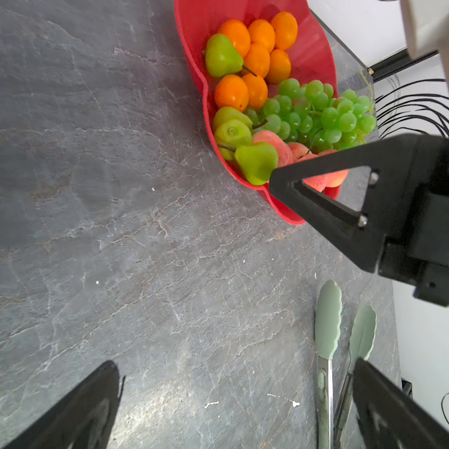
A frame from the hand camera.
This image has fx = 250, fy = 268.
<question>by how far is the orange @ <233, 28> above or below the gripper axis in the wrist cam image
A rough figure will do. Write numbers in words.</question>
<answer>up one hundred thirty-eight millimetres</answer>
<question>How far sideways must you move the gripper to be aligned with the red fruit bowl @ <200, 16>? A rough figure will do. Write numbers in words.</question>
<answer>left twenty-seven millimetres</answer>
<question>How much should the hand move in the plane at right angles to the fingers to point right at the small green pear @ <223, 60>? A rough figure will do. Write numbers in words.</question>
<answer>left nine millimetres, up one hundred twelve millimetres</answer>
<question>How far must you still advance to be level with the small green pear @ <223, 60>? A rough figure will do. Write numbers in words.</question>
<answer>one hundred ninety-nine millimetres</answer>
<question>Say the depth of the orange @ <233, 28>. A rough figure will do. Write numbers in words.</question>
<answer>two hundred thirty-five millimetres</answer>
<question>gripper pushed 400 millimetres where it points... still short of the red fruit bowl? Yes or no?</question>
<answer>no</answer>
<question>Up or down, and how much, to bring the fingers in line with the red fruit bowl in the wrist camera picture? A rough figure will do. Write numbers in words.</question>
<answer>up one hundred forty millimetres</answer>
